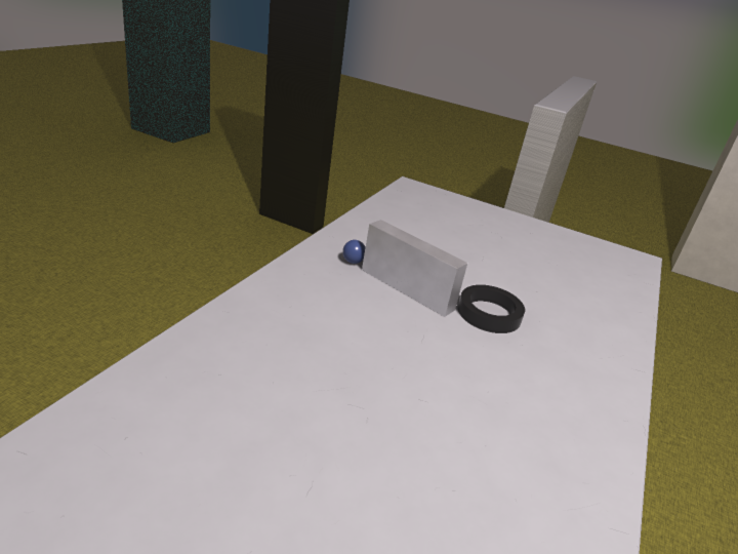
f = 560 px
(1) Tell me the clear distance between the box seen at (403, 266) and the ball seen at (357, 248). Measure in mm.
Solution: 8
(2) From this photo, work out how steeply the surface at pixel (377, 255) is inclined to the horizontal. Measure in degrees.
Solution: 90
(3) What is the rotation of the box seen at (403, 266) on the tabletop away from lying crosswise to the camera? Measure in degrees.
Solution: 41
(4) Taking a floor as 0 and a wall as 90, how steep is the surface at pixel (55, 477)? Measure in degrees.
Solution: 0
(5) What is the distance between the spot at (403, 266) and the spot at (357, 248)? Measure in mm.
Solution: 101
